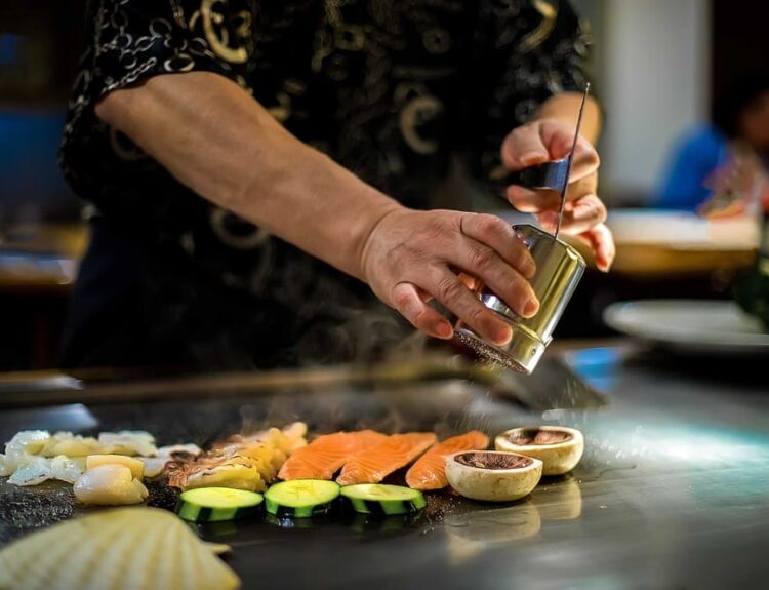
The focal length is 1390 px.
which is nearer, the salmon fillet slice near (327, 455) or the point at (328, 388) -> salmon fillet slice near (327, 455)
Now find how far the salmon fillet slice near (327, 455) is from the mushroom half near (492, 474). I need it in centimeters. Number only. -> 13.4
Looking at this photo, would you say the mushroom half near (492, 474) is nearer to the camera than the point at (162, 290)? Write 1 for yes and 0 for no. -> 1
what depth is the zucchini slice near (217, 504) at
I need it in centimeters. Number only. -> 82.4
So is the scallop near (110, 486) further from the camera than 100 centimetres, would you say? Write 1 for yes and 0 for no. -> 0
Let me know the depth of the point at (346, 469). I need it in centimeters. Number only. -> 90.7
For this image, is the point at (612, 502) less than 57 centimetres away from the camera? Write 1 for yes and 0 for no. -> 0
How long would a straight line from the zucchini slice near (217, 504) to the point at (328, 388) be in centimeters? Number only. -> 36.6
